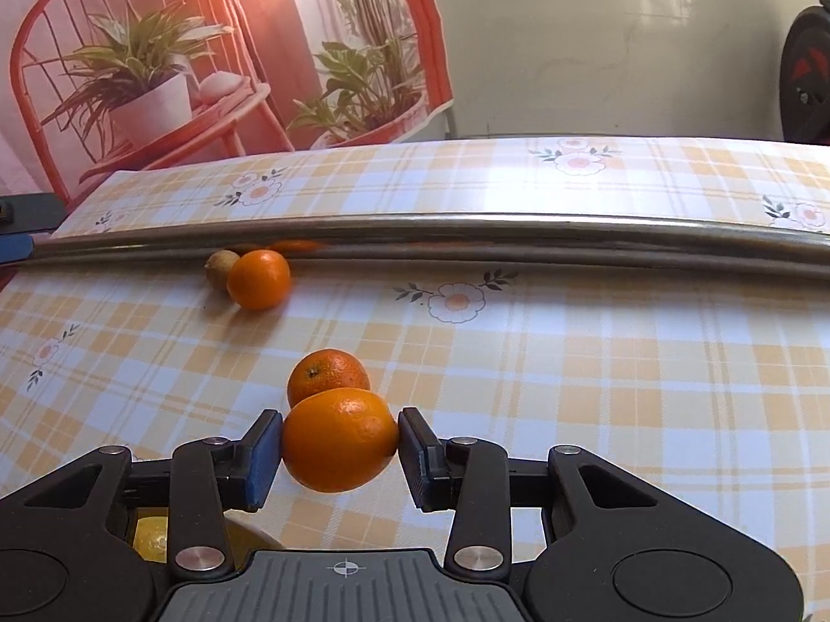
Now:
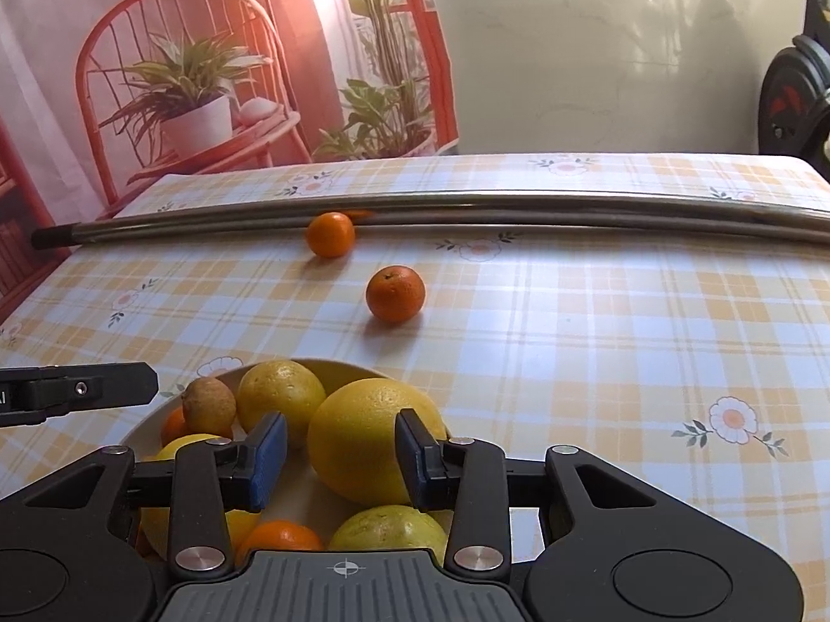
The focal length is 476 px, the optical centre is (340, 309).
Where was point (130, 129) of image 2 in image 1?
[76, 122]
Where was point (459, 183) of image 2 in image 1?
[436, 188]
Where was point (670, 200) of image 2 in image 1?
[724, 233]
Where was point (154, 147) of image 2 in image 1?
[105, 139]
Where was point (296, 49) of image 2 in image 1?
[261, 13]
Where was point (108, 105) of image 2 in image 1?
[48, 100]
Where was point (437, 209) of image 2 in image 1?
[398, 240]
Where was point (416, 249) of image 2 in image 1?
[371, 298]
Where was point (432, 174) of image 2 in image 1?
[403, 173]
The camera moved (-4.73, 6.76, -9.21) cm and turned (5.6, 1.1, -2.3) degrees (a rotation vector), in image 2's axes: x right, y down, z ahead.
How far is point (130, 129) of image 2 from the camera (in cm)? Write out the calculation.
Match in image 1: (76, 122)
Lens distortion: too large to triangulate
Depth by eye ~ 72.3 cm
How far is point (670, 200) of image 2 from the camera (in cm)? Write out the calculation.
Match in image 1: (724, 233)
Lens distortion: too large to triangulate
Depth by eye ~ 28.4 cm
